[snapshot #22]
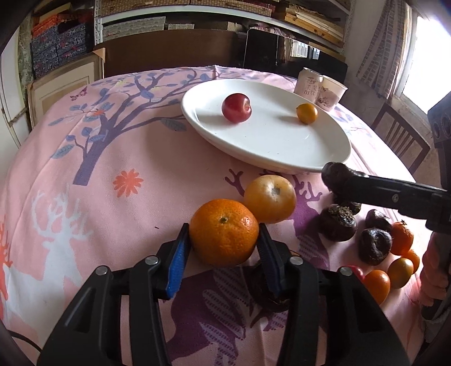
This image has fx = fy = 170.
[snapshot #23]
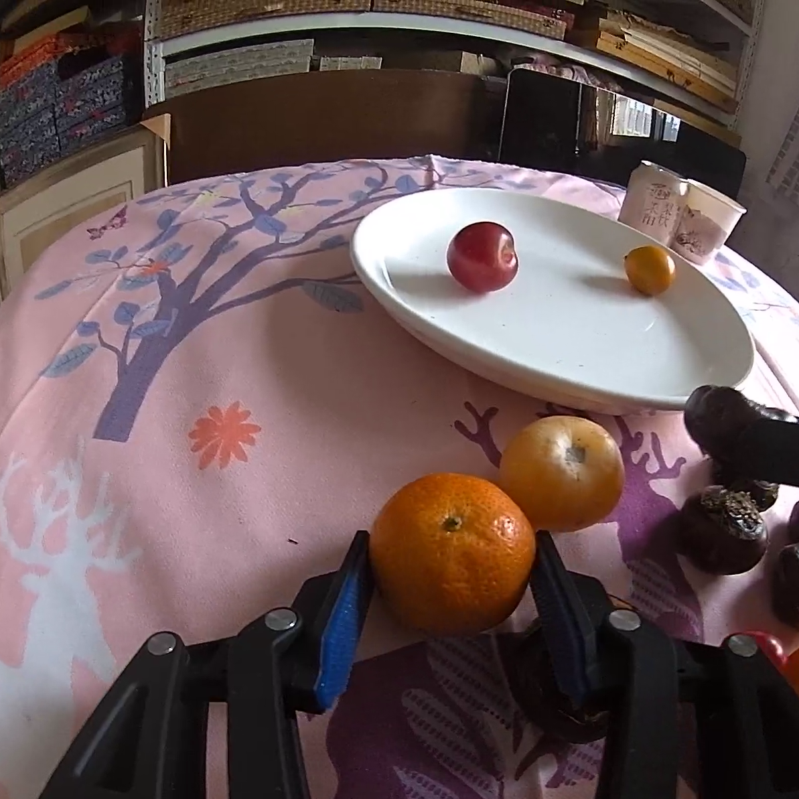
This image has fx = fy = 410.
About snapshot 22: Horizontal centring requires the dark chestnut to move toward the left.
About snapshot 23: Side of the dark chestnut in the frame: right.
